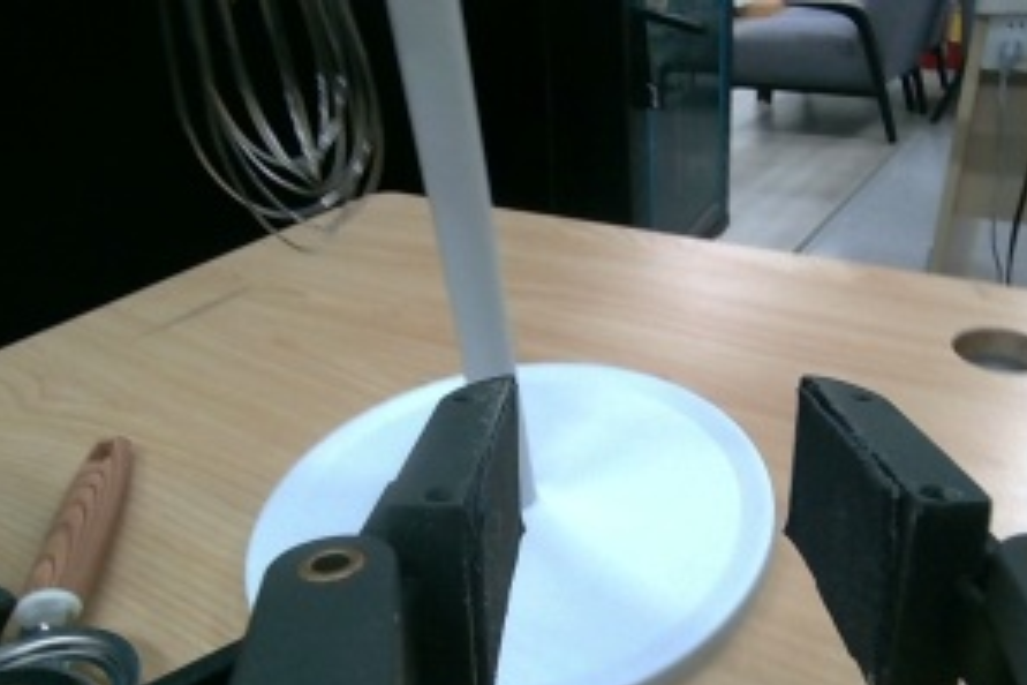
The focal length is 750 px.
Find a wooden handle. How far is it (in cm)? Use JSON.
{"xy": [88, 517], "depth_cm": 30.3}
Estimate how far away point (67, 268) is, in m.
1.04
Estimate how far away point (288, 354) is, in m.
0.44
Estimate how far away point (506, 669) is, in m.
0.24
